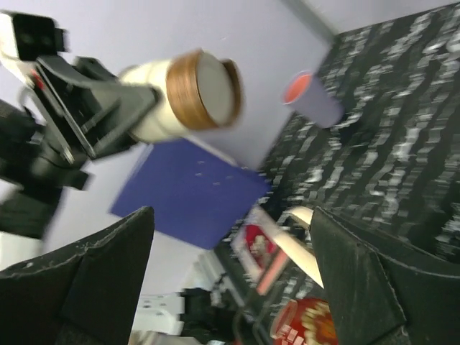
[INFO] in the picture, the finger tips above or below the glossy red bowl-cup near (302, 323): above
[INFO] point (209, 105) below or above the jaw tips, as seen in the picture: above
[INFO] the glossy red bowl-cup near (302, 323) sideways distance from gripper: 91 mm to the right
